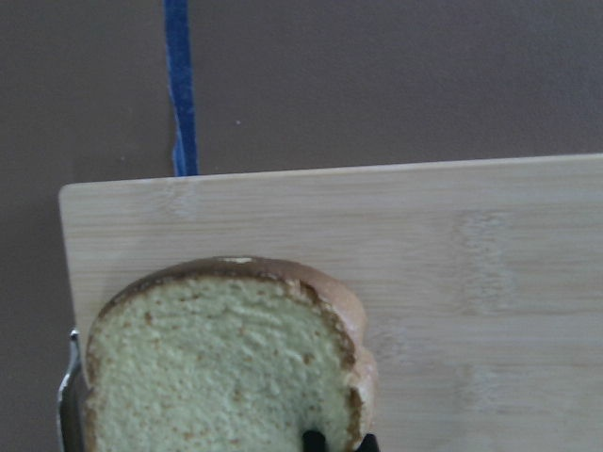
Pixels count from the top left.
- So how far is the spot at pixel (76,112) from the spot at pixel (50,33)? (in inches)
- 1.3 in
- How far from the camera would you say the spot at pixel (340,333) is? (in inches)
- 5.3 in
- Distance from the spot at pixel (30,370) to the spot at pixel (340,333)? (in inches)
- 6.1 in
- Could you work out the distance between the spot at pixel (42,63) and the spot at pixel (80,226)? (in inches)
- 2.8 in
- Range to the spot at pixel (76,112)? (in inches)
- 7.1 in
